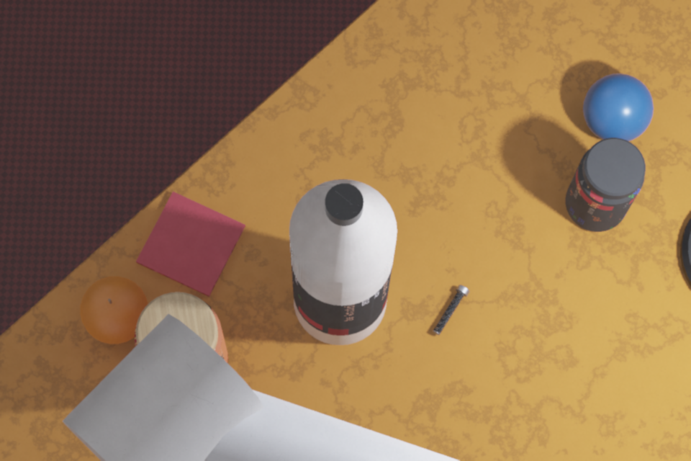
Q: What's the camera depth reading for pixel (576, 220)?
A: 5.3 feet.
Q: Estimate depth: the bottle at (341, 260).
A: 4.4 feet.
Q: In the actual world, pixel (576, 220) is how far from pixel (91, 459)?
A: 1.7 feet.
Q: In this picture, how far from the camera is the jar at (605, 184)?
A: 5.0 feet.
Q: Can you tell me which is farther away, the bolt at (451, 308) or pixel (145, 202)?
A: Pixel (145, 202).
